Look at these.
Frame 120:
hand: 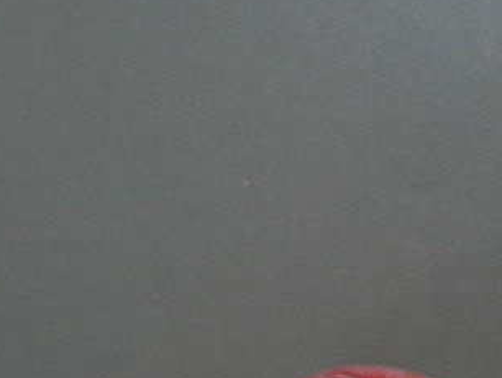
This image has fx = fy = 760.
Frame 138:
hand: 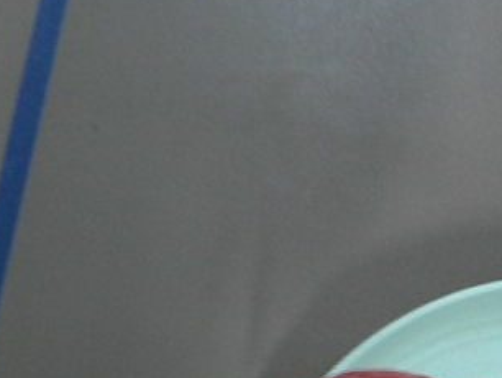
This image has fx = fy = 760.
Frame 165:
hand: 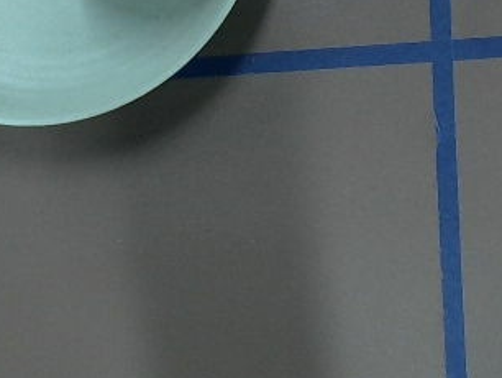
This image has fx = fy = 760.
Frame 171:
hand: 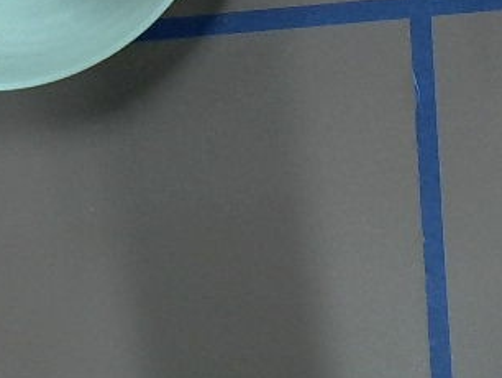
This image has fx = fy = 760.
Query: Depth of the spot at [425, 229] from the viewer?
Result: approximately 35.5 cm
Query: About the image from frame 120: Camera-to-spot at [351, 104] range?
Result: approximately 18.6 cm
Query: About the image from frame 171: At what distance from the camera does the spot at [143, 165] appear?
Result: approximately 37.8 cm
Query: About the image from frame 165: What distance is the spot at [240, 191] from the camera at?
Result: approximately 38.1 cm
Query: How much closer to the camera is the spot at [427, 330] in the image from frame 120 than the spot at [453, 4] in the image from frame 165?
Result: 17.2 cm
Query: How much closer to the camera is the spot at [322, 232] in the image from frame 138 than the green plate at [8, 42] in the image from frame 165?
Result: 9.8 cm
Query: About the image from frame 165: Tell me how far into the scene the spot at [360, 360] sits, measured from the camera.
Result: approximately 37.5 cm
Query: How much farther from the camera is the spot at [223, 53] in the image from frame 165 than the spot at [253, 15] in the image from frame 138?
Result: 7.7 cm
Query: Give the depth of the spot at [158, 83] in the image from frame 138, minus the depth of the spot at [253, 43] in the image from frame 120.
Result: 10.9 cm
